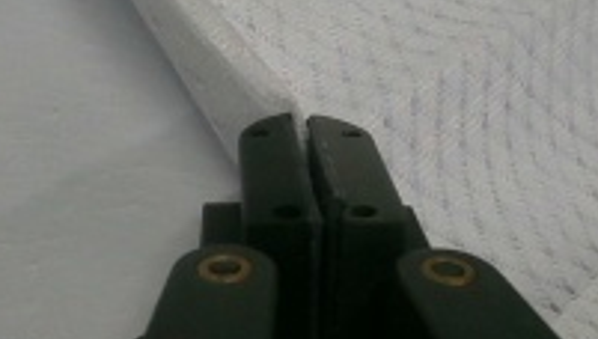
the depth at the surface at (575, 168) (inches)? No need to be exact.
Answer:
5 in
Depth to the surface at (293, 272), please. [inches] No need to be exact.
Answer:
3 in
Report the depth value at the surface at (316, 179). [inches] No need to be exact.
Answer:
4 in
